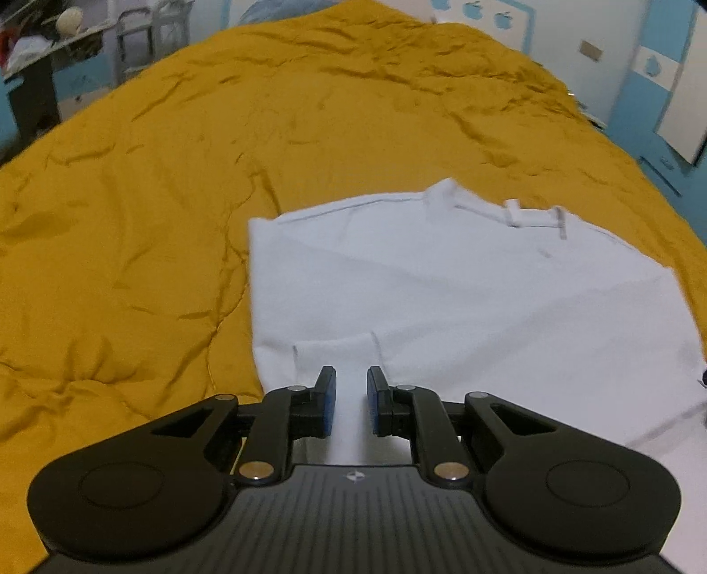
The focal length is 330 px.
farther from camera: point [467, 127] or point [482, 154]? -> Point [467, 127] is deeper.
Q: distance between point [359, 76] and the white T-shirt located at [464, 287] in cm? -> Estimated: 71.0 centimetres.
